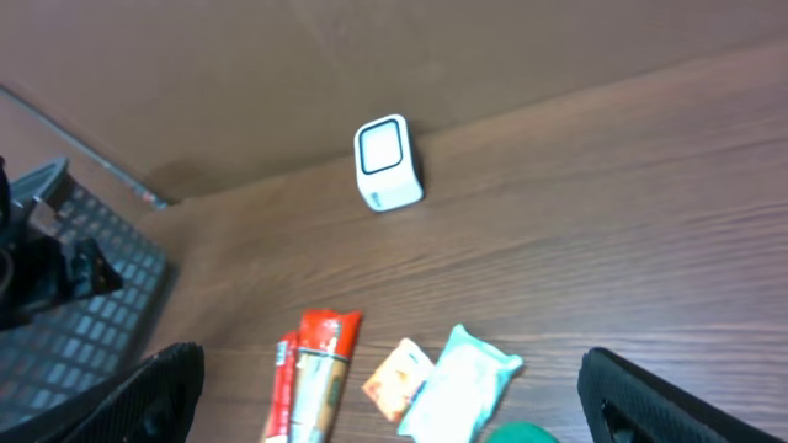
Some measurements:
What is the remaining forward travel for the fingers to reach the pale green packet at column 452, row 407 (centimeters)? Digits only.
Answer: 21
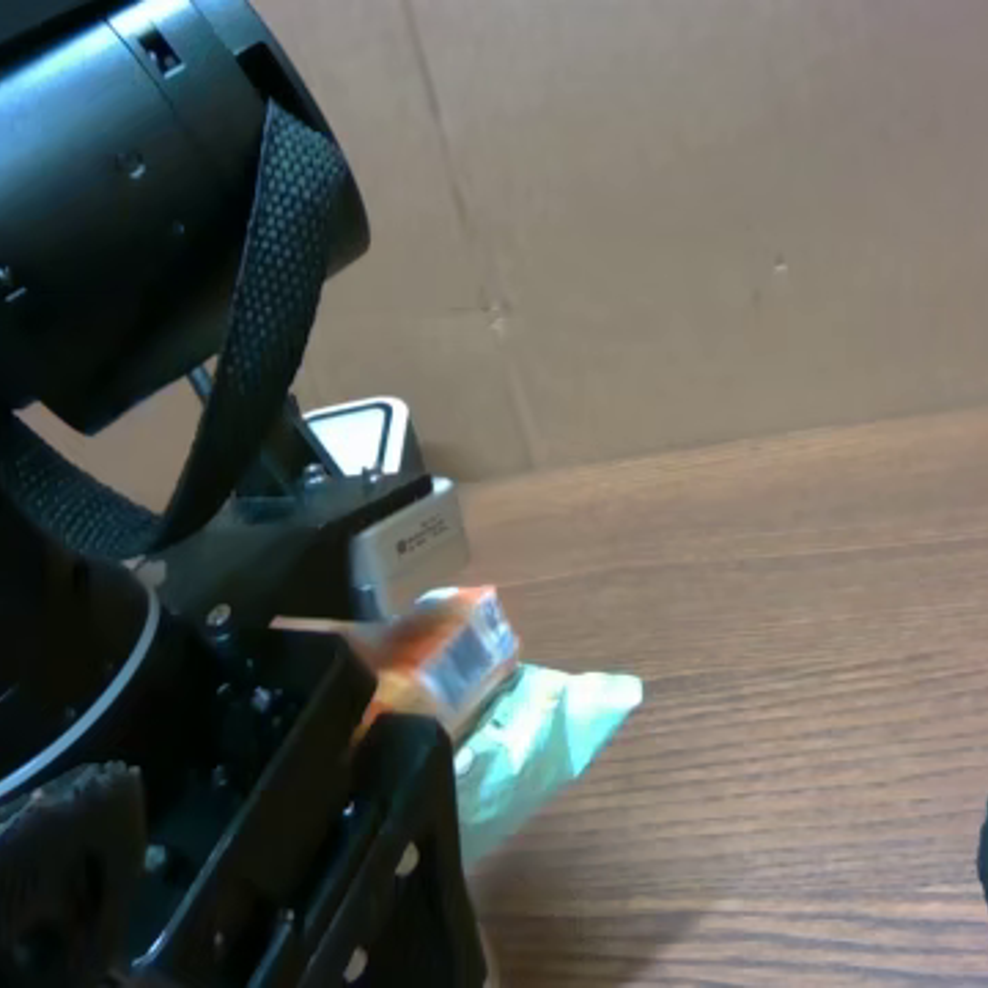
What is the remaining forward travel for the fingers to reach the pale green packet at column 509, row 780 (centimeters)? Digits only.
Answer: 10
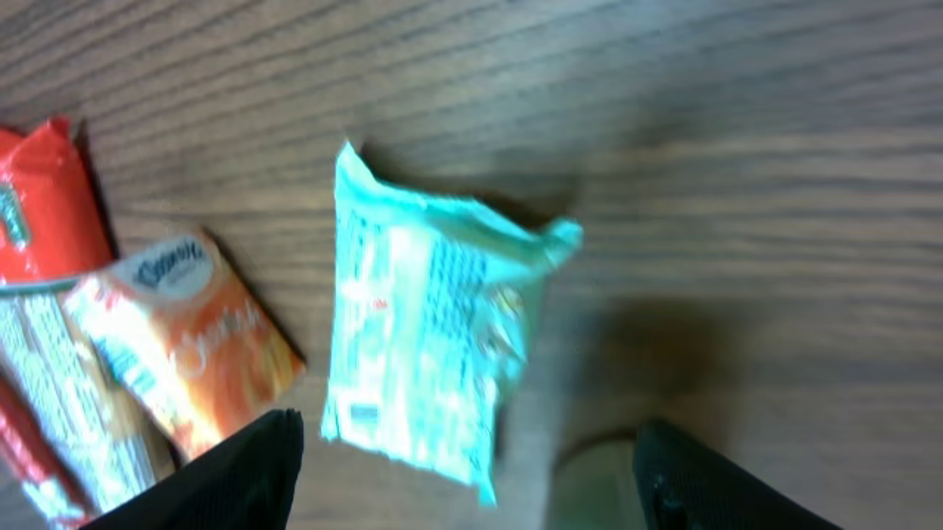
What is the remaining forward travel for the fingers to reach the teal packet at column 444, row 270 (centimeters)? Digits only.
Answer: 6
